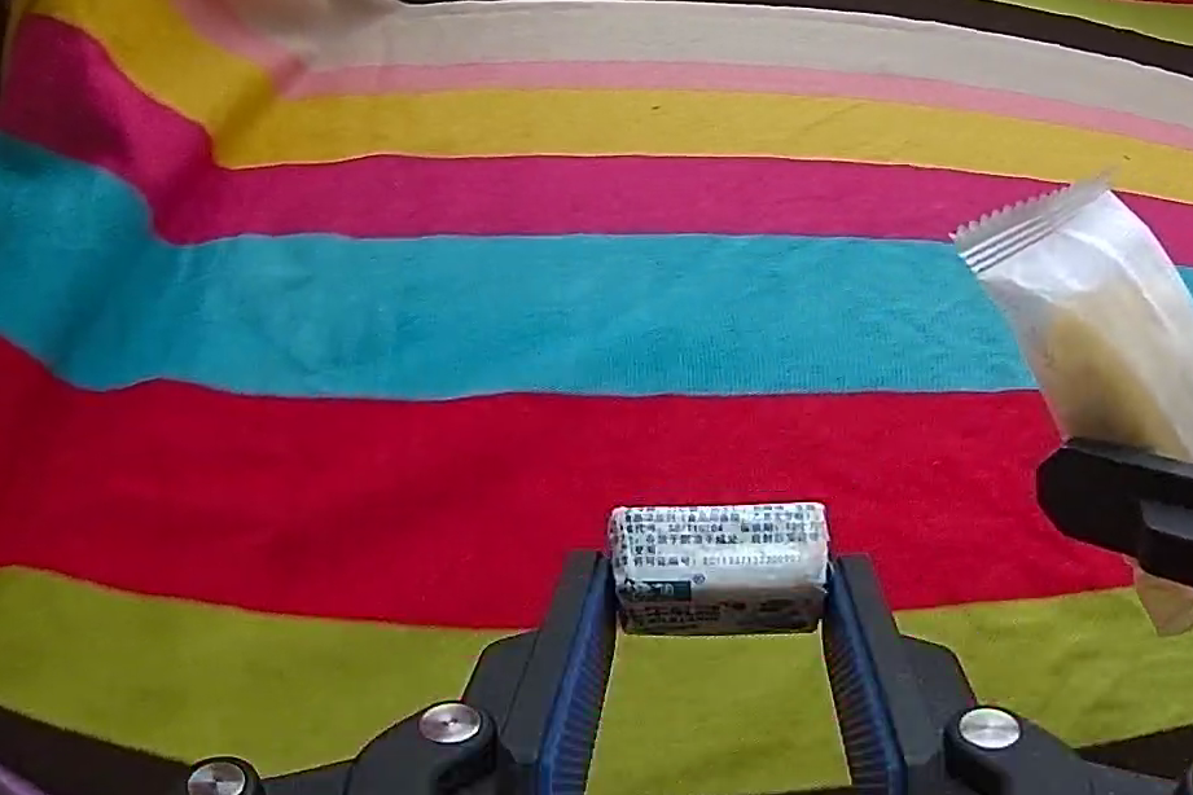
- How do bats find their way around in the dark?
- Many bats use echolocation, making high-pitched calls and listening for the echoes.
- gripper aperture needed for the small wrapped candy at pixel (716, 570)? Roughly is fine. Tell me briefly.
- Best guess: 2 cm.
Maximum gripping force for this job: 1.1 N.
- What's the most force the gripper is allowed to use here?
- 1.1 N.
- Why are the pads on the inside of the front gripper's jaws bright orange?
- They're blue, not orange.
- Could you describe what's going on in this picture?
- A dark gripper with blue inner pads holds a small white packet covered in printed text above a brightly striped cloth. At the right edge, another dark gripper-like part is beside a translucent wrapper with something yellowish inside.
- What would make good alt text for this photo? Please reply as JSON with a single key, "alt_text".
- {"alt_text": "A robotic gripper holding a small printed packet over a colourful striped cloth, with a translucent wrapped item at the right"}
